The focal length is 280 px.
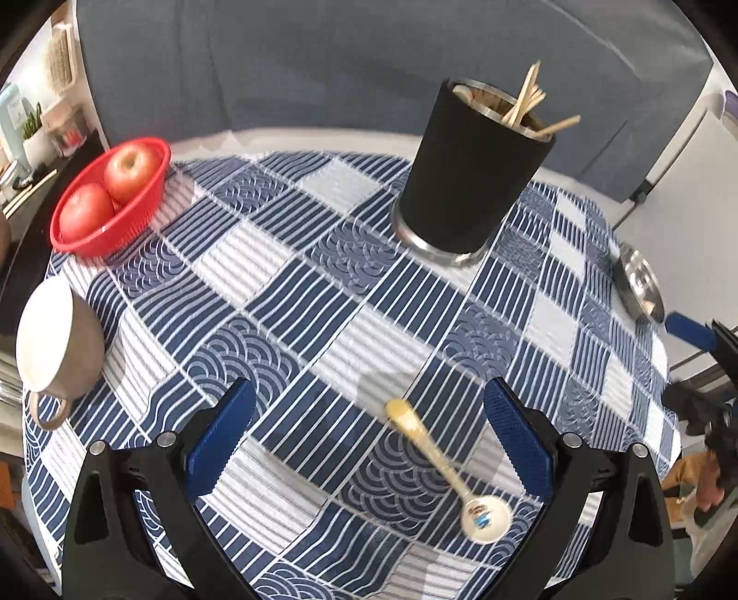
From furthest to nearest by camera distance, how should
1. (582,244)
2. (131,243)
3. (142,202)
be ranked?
(582,244) → (131,243) → (142,202)

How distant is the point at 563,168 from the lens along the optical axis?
42.5 cm

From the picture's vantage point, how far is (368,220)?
290mm

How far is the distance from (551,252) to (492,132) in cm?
24.6

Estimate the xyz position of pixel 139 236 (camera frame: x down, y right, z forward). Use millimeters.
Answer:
(-72, -253, 232)

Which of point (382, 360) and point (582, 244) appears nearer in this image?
point (382, 360)

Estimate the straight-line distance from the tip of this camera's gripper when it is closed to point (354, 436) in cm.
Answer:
9.0

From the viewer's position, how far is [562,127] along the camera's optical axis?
0.15 meters

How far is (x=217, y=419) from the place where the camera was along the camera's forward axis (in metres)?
0.08

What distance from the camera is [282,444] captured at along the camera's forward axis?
0.18 meters

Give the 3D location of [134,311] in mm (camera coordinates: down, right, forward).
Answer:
(9, -210, 191)

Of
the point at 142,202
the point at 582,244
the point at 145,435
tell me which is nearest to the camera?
the point at 145,435

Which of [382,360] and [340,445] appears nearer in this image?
[340,445]

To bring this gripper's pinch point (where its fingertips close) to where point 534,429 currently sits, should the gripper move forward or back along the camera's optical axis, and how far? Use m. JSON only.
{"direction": "back", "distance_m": 0.059}

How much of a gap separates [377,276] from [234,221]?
0.16 meters

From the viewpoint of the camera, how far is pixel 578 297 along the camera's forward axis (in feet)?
0.99

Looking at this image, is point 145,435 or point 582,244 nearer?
point 145,435

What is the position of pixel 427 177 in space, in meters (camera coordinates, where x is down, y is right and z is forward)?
(-0.106, 0.052, 0.223)

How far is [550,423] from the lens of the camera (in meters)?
0.07

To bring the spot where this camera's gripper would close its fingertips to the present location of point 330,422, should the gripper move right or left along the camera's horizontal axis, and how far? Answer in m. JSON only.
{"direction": "left", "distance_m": 0.026}

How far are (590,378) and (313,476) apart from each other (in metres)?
0.32

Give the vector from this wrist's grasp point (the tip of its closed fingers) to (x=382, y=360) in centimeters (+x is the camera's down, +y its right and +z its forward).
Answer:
(1.3, 1.2, 9.2)

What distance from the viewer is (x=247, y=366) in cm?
20.0

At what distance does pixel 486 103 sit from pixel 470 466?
32.7cm

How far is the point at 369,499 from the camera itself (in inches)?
6.73

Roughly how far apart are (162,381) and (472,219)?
11.62 inches

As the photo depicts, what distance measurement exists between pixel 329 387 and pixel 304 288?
87 millimetres
